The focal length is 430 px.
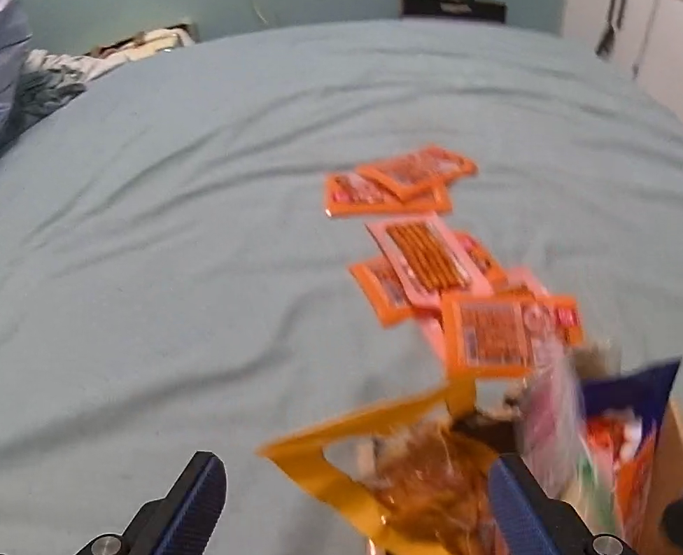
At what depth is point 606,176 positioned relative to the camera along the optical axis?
0.427 m

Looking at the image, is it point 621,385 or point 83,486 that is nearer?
point 621,385

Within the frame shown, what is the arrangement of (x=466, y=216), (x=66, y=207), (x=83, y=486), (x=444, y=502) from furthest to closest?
(x=66, y=207)
(x=466, y=216)
(x=83, y=486)
(x=444, y=502)

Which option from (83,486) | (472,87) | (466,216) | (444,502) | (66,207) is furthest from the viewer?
(472,87)

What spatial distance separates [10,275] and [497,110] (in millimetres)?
620

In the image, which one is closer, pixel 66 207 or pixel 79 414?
pixel 79 414

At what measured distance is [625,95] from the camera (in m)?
0.616

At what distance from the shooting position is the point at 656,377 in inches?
6.47

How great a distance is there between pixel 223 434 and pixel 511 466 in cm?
19.7

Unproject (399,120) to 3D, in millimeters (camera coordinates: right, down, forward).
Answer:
(68, -194, 506)

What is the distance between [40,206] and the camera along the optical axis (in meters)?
0.450

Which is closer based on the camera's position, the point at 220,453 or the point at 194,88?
the point at 220,453

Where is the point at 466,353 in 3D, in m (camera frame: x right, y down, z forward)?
(0.082, 0.049, 0.274)

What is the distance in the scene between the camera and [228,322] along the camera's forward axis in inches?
11.98

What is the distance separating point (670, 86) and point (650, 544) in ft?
4.853

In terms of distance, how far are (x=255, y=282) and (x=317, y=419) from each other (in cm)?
12.6

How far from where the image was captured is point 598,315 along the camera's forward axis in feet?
0.975

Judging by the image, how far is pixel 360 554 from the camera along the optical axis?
19.4cm

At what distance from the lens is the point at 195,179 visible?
440 mm

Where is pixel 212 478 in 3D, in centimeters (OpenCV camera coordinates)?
(-3.2, 4.7, 9.3)

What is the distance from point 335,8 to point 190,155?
1.385 metres

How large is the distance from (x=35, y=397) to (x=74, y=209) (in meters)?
0.249

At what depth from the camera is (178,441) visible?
0.243m
